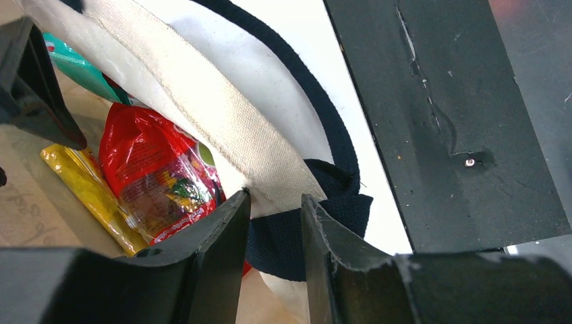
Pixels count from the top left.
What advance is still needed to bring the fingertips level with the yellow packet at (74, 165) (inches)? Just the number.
3.0
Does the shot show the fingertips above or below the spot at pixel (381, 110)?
Below.
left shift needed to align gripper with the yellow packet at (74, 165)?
Yes.
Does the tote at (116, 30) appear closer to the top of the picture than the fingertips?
Yes.
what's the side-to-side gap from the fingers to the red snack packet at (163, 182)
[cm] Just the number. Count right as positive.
-10.6
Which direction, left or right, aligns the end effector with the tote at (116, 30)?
left
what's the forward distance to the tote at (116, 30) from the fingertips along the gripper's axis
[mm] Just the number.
82
